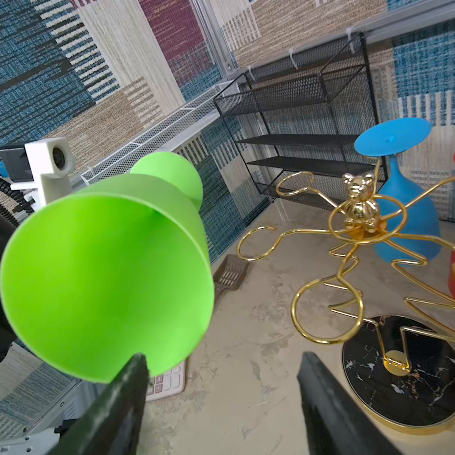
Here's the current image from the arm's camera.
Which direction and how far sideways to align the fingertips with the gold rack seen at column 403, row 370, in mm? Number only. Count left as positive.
-265
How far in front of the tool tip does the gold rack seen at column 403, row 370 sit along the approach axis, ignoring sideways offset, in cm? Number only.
17.9
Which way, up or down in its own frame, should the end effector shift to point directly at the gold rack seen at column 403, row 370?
down
